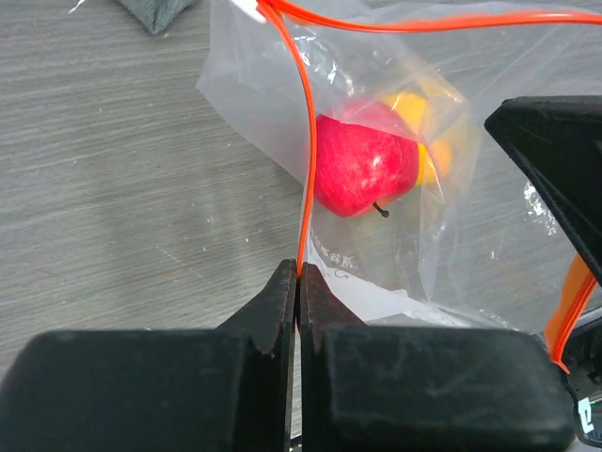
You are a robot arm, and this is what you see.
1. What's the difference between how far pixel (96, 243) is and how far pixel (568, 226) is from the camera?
13.5 centimetres
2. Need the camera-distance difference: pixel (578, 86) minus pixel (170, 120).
13.0 centimetres
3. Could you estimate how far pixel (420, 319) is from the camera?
34.3 centimetres
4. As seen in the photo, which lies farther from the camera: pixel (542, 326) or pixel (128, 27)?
pixel (542, 326)
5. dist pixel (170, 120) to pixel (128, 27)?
7.5 centimetres
